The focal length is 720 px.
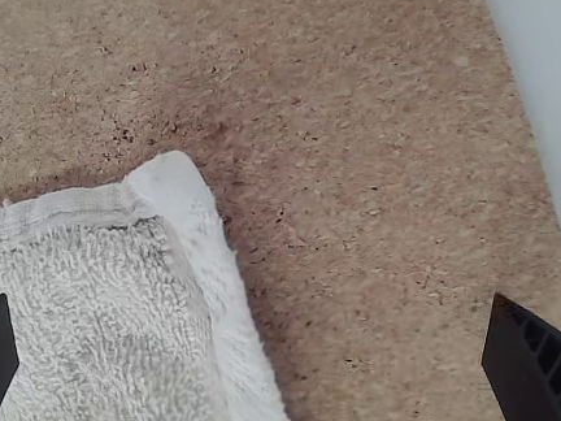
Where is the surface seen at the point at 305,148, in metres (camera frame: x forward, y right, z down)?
(0.142, 0.005, -0.012)

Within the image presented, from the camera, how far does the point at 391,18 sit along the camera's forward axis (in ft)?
0.457

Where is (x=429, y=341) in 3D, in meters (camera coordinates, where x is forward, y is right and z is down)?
(0.136, 0.029, 0.025)

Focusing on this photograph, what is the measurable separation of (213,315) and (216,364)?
10mm

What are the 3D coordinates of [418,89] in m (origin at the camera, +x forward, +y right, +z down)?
(0.138, 0.027, -0.024)

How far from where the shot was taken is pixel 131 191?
14.8cm

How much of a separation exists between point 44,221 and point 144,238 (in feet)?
0.083

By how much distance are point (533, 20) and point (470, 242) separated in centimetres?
4.8

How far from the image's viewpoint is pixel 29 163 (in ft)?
0.509

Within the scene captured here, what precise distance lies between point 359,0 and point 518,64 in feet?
0.116

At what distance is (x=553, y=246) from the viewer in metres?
0.132

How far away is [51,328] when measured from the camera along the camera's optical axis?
151mm

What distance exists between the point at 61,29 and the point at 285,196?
0.216 feet

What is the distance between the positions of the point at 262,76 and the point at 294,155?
1.8cm

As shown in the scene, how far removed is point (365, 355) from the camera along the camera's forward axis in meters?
0.138

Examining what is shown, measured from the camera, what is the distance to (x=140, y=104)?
5.90 inches

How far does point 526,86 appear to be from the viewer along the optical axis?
0.444ft

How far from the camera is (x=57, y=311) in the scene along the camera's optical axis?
0.151 meters
